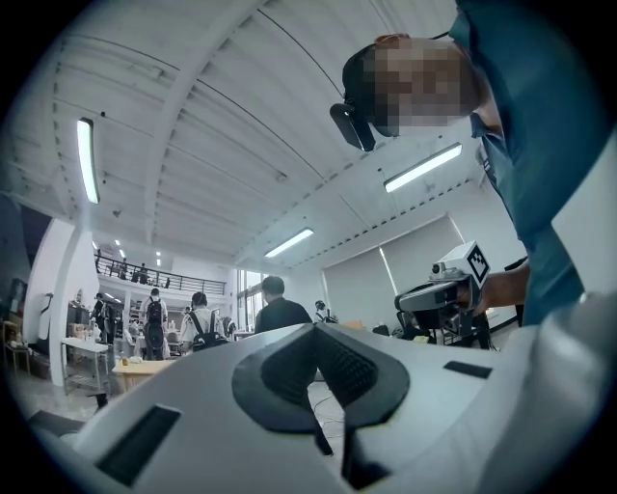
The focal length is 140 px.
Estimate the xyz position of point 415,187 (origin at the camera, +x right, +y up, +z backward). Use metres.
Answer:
(1.862, 1.081, -2.095)

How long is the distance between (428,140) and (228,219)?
3086mm

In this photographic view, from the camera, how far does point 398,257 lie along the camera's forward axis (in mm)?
2899

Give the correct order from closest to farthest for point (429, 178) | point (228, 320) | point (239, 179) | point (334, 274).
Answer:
point (239, 179), point (429, 178), point (334, 274), point (228, 320)

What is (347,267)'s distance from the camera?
3625 millimetres

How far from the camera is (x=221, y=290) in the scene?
644.5 cm

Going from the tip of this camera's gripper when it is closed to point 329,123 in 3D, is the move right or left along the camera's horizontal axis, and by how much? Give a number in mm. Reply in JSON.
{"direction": "right", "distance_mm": 186}

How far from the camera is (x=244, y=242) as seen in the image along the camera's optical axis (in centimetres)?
280.7

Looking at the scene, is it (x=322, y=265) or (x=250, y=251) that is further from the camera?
(x=322, y=265)

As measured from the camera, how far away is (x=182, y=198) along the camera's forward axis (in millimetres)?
1542

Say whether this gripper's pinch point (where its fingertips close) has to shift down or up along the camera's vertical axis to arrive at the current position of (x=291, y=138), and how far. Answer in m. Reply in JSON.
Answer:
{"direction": "up", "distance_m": 1.177}

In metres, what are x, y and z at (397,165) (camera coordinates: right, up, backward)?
(1.220, 1.163, -1.666)

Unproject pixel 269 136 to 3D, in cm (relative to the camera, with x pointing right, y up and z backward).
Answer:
(-39.5, 111.3, -119.2)

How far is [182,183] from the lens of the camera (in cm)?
136.4

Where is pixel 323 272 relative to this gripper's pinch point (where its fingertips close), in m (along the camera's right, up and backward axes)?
(0.379, -0.598, -3.883)

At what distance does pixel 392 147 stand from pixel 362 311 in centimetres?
320.0

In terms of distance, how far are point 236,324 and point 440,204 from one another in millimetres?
8404

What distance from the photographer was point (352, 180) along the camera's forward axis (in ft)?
6.104

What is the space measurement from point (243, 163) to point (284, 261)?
2.975 m

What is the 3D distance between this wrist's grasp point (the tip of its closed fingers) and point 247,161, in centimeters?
176.5

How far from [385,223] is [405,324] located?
2.146 metres

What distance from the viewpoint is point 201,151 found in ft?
3.716

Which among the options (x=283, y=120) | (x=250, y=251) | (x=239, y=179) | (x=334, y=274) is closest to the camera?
(x=283, y=120)

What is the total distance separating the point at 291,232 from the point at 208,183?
5.342ft

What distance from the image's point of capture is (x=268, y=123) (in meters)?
1.082

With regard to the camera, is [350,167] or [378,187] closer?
[350,167]

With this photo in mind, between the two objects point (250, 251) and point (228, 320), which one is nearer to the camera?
point (250, 251)
